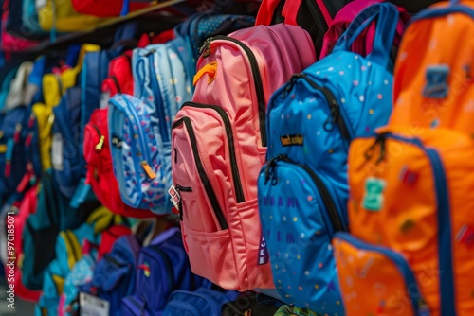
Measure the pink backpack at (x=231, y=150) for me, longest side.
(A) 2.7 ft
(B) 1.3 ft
B
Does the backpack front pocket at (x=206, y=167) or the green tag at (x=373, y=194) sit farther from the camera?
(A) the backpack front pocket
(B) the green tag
A
